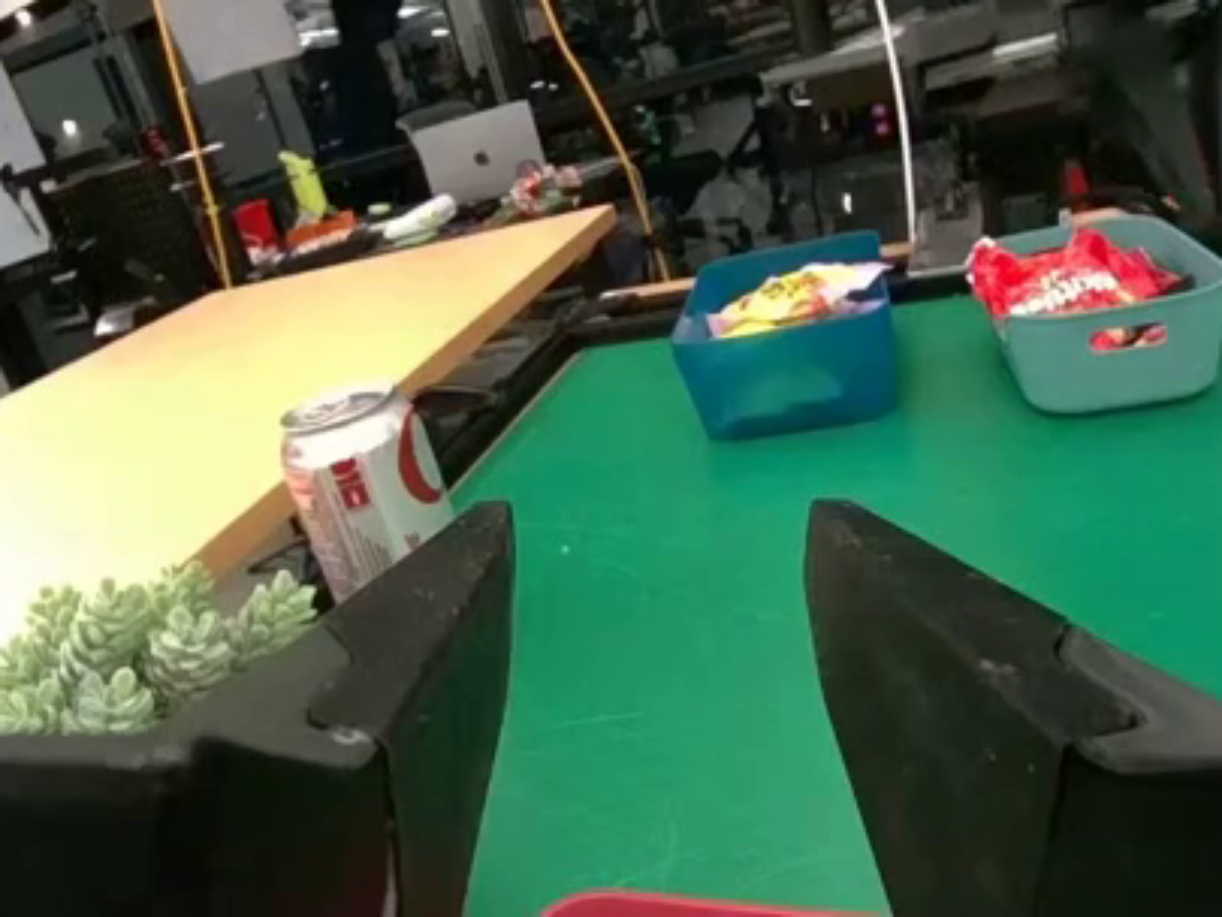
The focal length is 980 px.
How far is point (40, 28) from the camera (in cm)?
275.3
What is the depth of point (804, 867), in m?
0.292
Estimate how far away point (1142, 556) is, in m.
0.380
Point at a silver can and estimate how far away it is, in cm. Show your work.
Pixel: (363, 469)
Edge pixels: (300, 510), (431, 455)
Size in the image = √((431 - 300)² + (510 - 455)²) = 142 px
True size ≈ 6.2 cm
Depth = focal length · true size / size in the image = 980 · 6.2 / 142 = 42.8 cm
